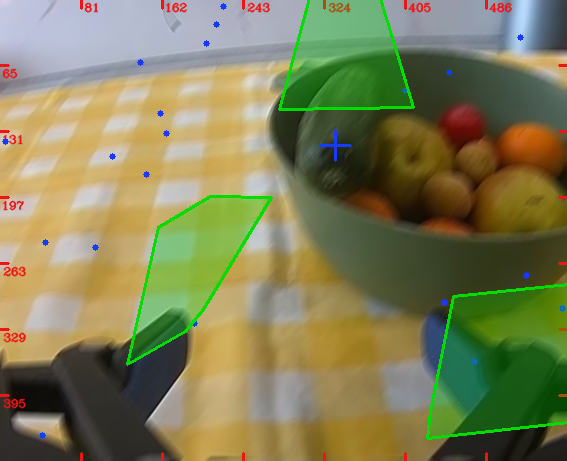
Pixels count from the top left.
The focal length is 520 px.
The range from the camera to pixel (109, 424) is 74 mm.
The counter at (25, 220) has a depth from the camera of 344 mm.
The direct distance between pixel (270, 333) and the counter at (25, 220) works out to 208 mm.
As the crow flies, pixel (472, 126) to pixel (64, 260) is 266 mm.
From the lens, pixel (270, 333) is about 259 mm away.
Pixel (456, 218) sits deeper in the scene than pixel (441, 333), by 132 mm.
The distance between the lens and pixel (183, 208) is 346 mm.
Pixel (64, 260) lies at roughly 308 mm from the camera.
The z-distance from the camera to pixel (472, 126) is 292 mm.
